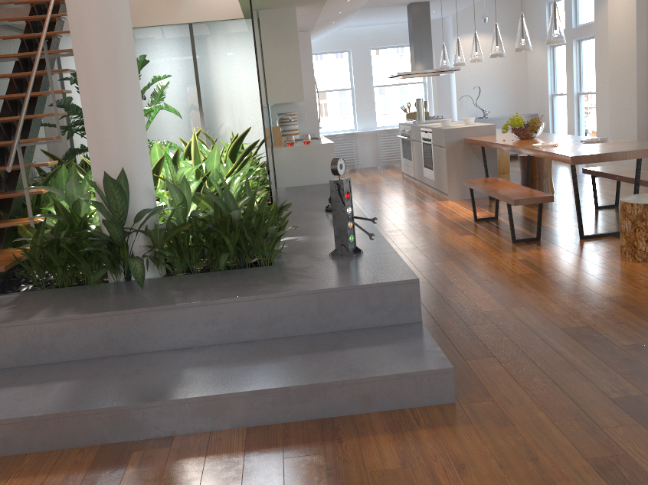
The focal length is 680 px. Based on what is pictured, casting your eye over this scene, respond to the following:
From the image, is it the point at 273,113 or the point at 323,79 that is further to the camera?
the point at 323,79

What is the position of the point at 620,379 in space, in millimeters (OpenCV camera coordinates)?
(1233, 572, 2837)

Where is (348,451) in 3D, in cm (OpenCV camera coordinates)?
(9, 76, 247)

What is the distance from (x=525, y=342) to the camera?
3.34 metres

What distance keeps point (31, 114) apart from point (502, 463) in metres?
4.30

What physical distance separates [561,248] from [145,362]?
3353 millimetres

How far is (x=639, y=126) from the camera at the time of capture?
27.2ft

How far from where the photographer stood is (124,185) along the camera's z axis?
12.0 ft

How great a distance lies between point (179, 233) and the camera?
12.7ft

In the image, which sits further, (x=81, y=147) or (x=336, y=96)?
(x=336, y=96)

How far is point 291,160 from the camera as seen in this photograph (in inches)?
293

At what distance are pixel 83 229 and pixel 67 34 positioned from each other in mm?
2593

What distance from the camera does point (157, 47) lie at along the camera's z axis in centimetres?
774

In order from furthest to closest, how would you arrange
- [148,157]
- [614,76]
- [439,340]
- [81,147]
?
[614,76]
[81,147]
[148,157]
[439,340]

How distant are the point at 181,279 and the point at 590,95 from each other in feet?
26.5

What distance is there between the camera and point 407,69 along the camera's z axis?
12.5m

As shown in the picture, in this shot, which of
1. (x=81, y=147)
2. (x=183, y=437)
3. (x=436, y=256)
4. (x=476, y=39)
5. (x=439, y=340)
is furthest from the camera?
(x=476, y=39)

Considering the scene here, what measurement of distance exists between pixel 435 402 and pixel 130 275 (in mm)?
1910

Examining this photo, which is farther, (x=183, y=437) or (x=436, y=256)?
(x=436, y=256)

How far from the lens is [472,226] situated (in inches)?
248

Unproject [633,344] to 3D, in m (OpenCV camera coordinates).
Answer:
(1.45, 0.48, 3.19)

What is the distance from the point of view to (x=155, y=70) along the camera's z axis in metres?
7.78

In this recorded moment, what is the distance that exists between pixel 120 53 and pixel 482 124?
206 inches
